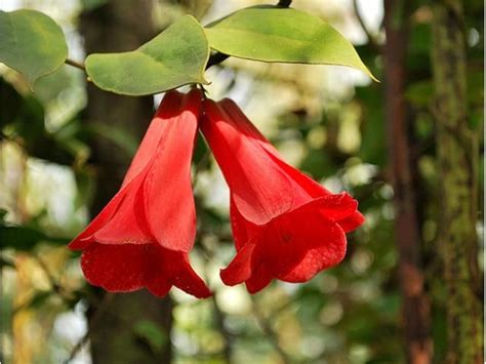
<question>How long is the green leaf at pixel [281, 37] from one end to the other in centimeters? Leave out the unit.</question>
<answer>6.6</answer>
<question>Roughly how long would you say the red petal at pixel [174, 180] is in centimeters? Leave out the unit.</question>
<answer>6.0</answer>
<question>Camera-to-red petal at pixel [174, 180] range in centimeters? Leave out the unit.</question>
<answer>53.9</answer>
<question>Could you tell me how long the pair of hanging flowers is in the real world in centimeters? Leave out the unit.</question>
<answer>11.5</answer>
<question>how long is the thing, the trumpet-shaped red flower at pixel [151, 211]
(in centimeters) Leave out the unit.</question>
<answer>8.1</answer>
